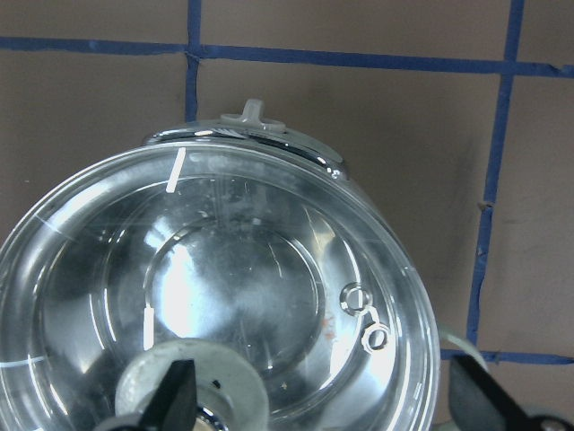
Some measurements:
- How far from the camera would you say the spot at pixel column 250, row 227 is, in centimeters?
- The spot at pixel column 250, row 227 sits about 29.6 cm away.
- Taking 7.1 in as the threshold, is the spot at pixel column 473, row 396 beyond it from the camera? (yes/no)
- No.
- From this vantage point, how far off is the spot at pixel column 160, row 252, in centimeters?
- The spot at pixel column 160, row 252 sits about 29.7 cm away.
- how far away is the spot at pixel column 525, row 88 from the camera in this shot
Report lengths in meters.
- Maybe 0.318 m.
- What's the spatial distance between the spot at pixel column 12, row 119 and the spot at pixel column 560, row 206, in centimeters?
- Just about 44.5 cm.
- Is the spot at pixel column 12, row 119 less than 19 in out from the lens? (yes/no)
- Yes.
